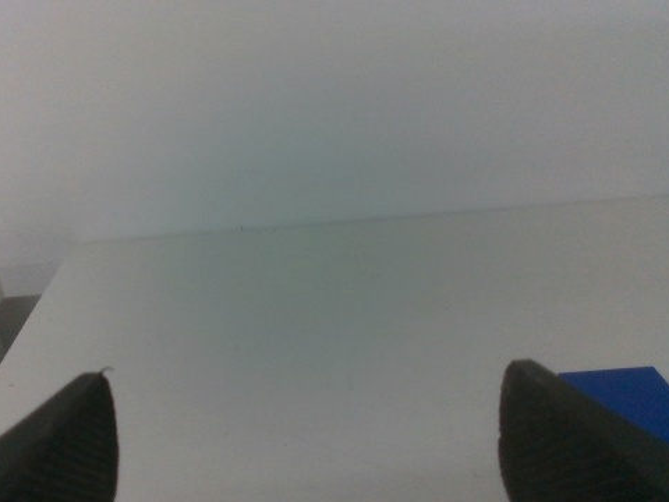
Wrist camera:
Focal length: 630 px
**Question:** Fingertips to the blue cube at [629, 389]: how far, in cm? No need to be exact. Return JSON.
**Answer:** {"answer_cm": 25}

